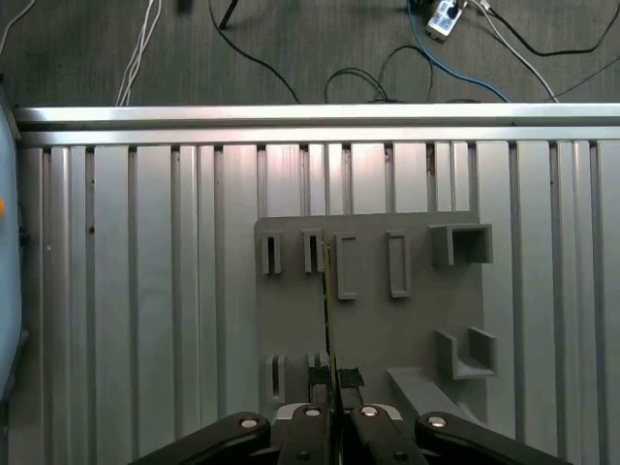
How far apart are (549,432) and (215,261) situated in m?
0.351

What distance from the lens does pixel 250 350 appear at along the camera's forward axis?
35.2 cm

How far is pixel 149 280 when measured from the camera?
0.351 meters

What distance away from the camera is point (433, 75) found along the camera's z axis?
48.01 inches

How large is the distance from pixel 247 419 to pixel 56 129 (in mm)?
367

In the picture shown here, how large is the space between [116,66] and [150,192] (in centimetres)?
108.6

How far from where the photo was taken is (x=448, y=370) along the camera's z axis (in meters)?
0.324

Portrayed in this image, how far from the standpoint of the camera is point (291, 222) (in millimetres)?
349

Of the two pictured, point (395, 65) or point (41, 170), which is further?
point (395, 65)

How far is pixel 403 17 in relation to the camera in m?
1.216

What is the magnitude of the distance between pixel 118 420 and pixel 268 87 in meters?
1.070

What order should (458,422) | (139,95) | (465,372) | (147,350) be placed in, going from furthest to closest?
1. (139,95)
2. (147,350)
3. (465,372)
4. (458,422)

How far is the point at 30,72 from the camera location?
3.934 ft

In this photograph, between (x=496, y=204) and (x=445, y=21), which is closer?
(x=496, y=204)

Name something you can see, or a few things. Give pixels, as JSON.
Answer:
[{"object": "ram", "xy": [328, 310]}]

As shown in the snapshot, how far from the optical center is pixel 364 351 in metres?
0.348

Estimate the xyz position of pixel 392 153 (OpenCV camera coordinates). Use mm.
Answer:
(80, -80, 362)

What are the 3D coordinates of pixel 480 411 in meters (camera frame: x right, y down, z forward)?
(0.158, 0.159, 0.350)
